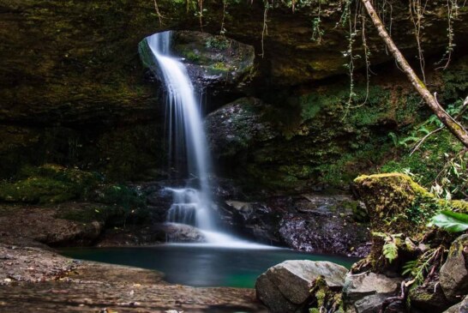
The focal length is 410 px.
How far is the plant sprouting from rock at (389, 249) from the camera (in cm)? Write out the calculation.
Endpoints: (390, 233), (390, 263)
Real size ≈ 21.6 cm
Size in pixels = 263 − 233 = 30 px
Distance = focal length × real size / size in pixels = 410 × 21.6 / 30 = 295.2 cm
